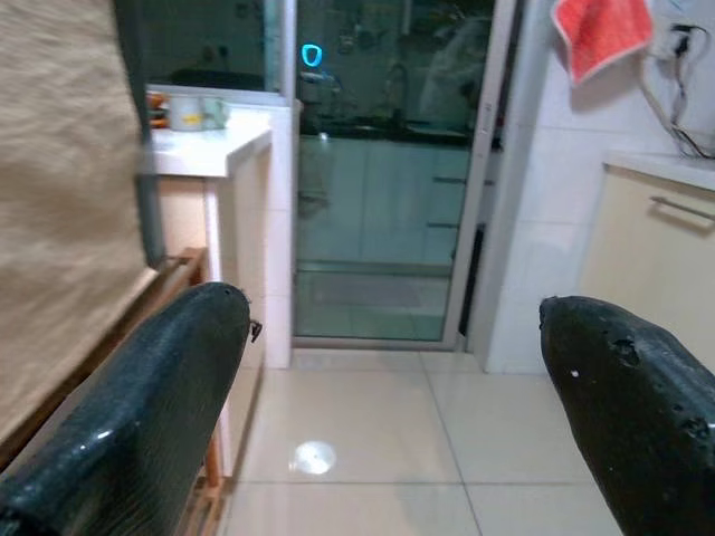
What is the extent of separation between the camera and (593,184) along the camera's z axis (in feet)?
4.02

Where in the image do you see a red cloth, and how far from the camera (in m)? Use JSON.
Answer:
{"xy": [603, 35], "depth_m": 1.043}

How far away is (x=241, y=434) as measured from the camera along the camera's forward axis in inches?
40.06

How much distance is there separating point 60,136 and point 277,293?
0.91 metres

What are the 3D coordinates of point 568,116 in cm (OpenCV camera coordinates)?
(54.4, -38.0, 117.0)

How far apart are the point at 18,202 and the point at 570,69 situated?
1172 millimetres

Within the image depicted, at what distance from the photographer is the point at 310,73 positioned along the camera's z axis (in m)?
1.21

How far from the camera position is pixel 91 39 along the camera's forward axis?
0.42m

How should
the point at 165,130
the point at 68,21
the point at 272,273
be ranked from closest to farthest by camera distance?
the point at 68,21
the point at 165,130
the point at 272,273

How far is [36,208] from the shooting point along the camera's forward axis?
1.156ft

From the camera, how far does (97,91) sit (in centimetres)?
43.1

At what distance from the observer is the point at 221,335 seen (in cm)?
8.7

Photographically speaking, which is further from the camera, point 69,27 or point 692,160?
point 692,160

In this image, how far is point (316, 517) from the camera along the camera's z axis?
0.93 metres

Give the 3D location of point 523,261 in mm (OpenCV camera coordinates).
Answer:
(471, -5, 1290)

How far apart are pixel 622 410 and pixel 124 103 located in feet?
1.76

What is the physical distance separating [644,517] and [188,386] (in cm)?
7.3

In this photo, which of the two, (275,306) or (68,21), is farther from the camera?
(275,306)
